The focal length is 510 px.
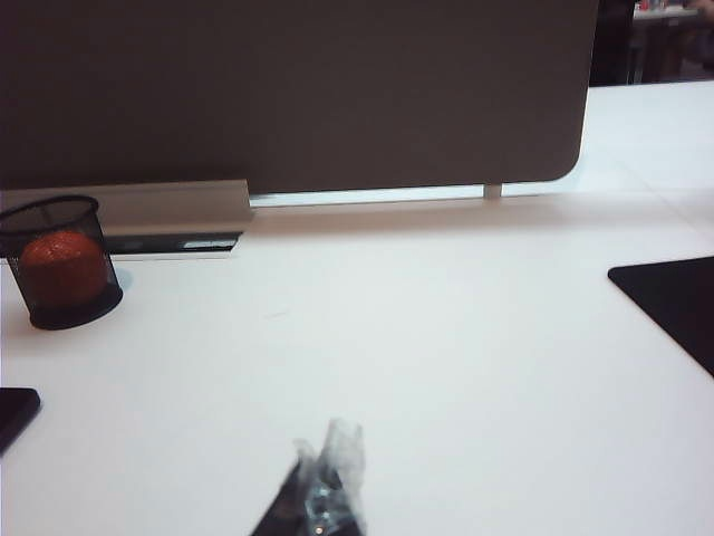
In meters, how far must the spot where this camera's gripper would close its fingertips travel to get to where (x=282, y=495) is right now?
0.22

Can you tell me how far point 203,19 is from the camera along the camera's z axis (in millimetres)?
585

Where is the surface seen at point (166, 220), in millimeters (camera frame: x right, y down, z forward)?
(-265, -62, 686)

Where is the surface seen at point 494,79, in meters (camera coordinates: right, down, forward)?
(0.153, -0.217, 0.594)

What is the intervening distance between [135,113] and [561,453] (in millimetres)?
615

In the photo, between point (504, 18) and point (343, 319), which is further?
point (504, 18)

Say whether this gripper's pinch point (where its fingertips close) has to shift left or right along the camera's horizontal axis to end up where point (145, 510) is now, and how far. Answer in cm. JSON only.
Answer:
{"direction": "left", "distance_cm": 11.4}

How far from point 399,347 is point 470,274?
0.14 m

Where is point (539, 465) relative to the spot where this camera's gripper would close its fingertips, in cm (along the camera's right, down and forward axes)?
(11.1, 7.8, 19.9)

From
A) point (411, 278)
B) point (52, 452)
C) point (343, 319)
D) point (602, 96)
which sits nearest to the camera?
point (52, 452)

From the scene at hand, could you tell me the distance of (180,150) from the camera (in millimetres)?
668

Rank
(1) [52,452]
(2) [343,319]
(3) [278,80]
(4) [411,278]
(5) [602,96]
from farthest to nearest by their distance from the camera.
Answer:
(5) [602,96] > (3) [278,80] > (4) [411,278] > (2) [343,319] > (1) [52,452]

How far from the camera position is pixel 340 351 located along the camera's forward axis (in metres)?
0.41

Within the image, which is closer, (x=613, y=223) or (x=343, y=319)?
(x=343, y=319)

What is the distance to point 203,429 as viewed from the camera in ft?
1.12

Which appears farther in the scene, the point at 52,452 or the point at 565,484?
the point at 52,452

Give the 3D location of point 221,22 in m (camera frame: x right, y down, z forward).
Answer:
(-0.163, -0.279, 0.585)

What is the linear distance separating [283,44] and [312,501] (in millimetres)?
500

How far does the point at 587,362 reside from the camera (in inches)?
14.60

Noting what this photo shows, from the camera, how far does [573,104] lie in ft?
1.97

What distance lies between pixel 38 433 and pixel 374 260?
0.33 meters

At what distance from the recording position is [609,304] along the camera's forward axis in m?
0.43

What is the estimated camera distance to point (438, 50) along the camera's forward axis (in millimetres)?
582

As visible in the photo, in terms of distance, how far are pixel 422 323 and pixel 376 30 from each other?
34.9 cm

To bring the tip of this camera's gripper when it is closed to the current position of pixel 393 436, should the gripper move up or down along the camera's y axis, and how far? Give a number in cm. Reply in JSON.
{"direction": "down", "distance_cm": 7.0}

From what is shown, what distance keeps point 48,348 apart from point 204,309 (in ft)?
0.43

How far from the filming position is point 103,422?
0.35 metres
